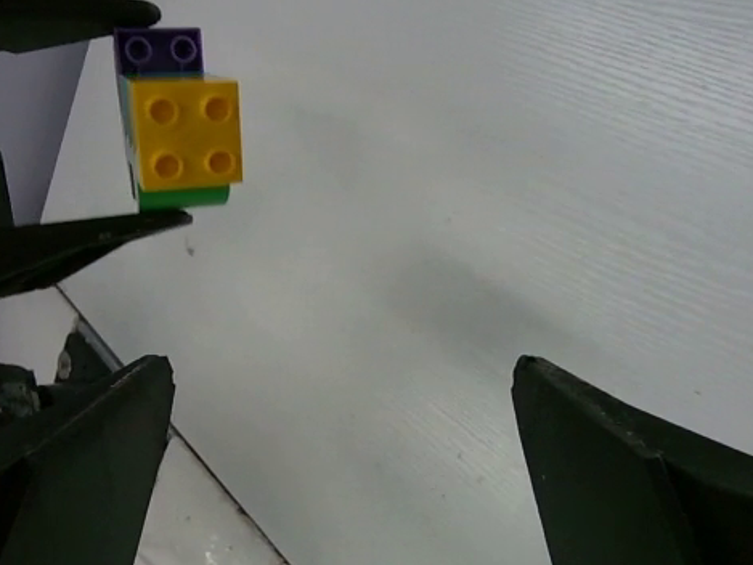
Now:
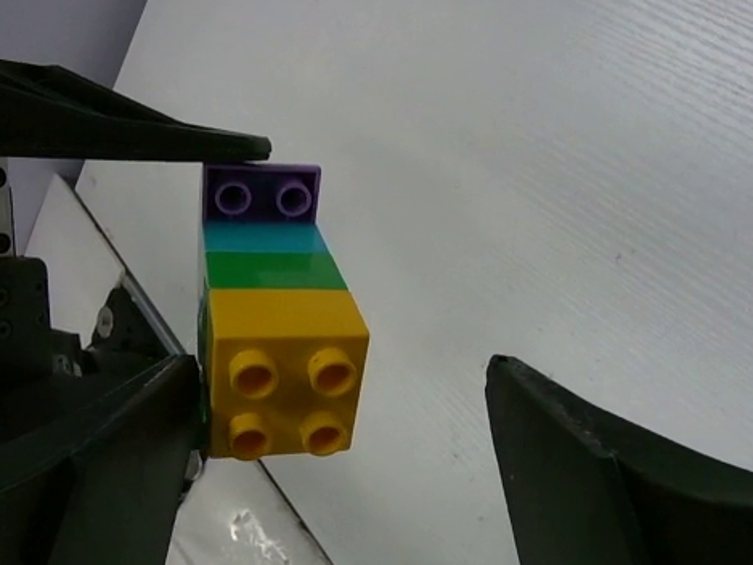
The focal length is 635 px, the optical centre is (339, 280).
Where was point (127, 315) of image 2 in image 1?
[83, 356]
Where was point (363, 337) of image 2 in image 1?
moved
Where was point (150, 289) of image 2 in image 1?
[102, 332]
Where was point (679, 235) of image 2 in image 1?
[488, 193]
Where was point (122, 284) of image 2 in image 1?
[77, 329]
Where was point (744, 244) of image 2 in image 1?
[533, 191]
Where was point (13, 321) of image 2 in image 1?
moved
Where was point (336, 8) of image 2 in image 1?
[225, 60]
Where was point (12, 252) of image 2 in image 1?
moved
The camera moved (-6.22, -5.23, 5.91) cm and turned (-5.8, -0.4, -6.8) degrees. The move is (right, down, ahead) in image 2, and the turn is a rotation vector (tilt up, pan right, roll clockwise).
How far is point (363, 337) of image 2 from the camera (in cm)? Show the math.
In image 1: it moved, so can't triangulate
Estimated depth ≈ 12.6 cm
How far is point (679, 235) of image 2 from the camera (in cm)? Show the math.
In image 1: (488, 193)
Lens distortion: small
Without the rotation = (488, 193) rotated by (5.8, 0.4, 6.8) degrees = (509, 145)
Shift in x = 509 − 679 = -170 px
Pixels from centre = 509 − 339 = 170 px
Depth = (focal length × move right − pixels from centre × move ahead) ÷ shift = (635 × (-6.22) − 170 × 5.91) ÷ (-170) = (-3949.7 − 1004.7) ÷ (-170) = -4954.4 ÷ (-170) = 29.1 cm
